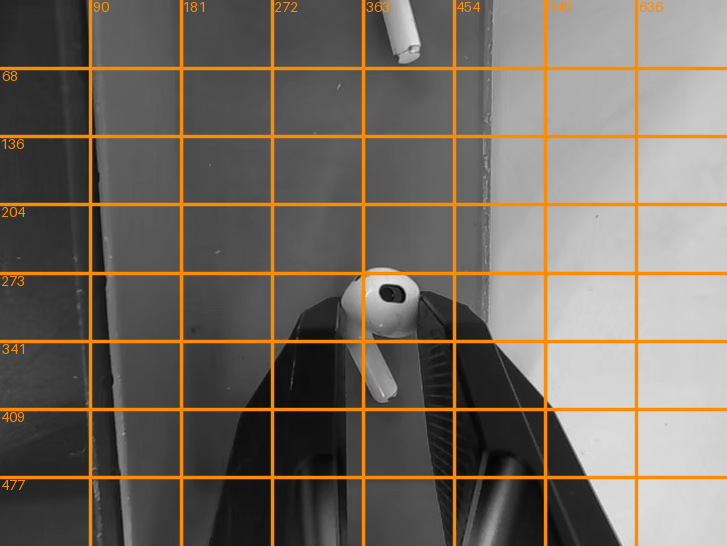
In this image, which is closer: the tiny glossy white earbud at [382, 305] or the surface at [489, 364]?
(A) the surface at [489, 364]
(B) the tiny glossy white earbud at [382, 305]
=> (A)
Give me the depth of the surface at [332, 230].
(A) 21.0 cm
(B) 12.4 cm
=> (B)
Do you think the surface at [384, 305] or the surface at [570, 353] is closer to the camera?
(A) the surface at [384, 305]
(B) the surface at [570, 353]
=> (A)
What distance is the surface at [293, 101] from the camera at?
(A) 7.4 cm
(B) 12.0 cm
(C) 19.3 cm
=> (B)
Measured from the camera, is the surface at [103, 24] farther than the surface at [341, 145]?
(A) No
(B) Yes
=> (A)
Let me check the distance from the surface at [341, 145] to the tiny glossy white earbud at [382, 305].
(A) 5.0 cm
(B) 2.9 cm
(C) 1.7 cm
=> (A)
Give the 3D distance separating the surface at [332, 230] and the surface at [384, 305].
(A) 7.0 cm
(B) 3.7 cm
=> (B)
